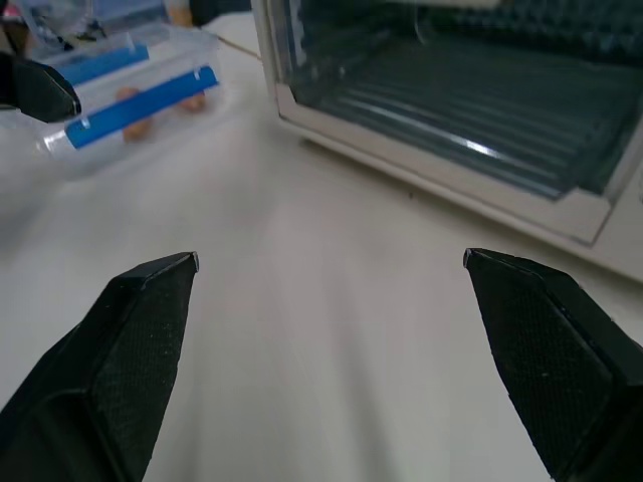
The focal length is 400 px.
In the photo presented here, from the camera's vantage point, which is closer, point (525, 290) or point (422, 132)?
point (525, 290)

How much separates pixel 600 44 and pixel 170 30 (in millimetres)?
422

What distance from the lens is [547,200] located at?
0.721 ft

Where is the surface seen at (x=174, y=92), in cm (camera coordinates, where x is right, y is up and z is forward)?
(-13.3, 13.8, 37.3)

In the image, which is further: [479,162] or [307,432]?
[479,162]

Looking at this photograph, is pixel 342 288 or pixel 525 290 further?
pixel 342 288

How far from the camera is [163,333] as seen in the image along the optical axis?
0.080m

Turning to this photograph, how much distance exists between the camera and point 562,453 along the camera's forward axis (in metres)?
0.066

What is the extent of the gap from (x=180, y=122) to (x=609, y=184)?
380 millimetres

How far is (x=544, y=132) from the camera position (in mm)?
268

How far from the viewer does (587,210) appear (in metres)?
0.203

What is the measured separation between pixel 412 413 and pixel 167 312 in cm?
13.3

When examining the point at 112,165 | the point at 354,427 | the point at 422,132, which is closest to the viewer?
the point at 354,427

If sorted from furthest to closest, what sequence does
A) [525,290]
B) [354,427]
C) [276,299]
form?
[276,299]
[354,427]
[525,290]

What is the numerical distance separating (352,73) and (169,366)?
0.333m

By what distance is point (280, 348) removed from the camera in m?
0.208

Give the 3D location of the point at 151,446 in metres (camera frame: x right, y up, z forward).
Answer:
(-0.030, -0.039, 0.073)

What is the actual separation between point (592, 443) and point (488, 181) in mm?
203

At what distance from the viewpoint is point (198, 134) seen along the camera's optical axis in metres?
0.399

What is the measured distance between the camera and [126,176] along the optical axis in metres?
0.356

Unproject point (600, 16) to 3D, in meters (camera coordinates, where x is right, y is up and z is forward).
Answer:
(0.233, 0.182, 0.320)

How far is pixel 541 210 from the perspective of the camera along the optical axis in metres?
0.221

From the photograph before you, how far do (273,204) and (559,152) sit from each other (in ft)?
0.642
